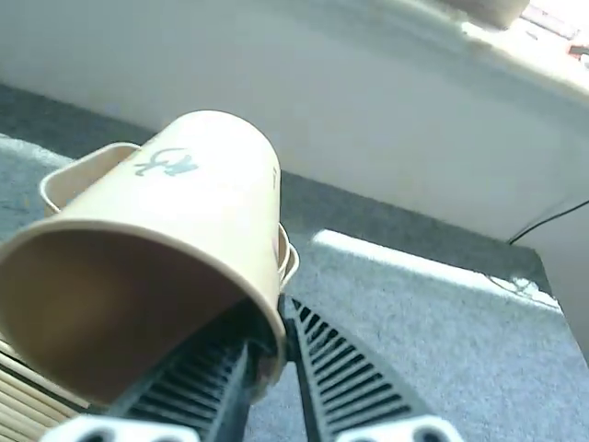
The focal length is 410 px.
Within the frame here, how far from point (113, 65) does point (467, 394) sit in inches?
20.89

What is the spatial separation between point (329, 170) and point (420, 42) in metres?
0.198

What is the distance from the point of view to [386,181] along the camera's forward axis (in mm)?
580

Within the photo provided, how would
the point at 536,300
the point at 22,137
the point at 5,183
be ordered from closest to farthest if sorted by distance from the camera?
1. the point at 5,183
2. the point at 22,137
3. the point at 536,300

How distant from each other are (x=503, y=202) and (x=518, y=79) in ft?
0.618

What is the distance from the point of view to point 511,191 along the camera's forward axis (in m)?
0.578

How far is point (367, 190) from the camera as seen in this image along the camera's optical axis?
23.36 inches

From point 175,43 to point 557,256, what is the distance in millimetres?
628

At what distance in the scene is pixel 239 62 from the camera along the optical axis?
47.1 cm

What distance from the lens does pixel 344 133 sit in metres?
0.528

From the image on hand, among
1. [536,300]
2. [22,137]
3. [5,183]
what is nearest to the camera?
[5,183]

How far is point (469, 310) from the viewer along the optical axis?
51.0cm

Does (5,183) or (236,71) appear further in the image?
(236,71)

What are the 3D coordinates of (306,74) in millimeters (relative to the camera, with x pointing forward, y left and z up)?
(476, 0, 168)

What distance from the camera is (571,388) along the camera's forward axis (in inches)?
18.89

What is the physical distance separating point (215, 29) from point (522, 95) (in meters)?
0.351

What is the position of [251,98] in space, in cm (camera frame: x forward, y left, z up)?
(50.2, 6.5, 14.9)

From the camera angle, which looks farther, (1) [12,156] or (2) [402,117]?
(2) [402,117]

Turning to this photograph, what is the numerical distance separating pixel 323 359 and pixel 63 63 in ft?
1.746

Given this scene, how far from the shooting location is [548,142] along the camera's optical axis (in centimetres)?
51.9

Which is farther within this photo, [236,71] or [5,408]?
[236,71]

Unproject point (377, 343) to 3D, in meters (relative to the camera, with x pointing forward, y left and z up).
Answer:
(0.428, -0.074, -0.126)

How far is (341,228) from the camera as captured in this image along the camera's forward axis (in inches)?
20.96
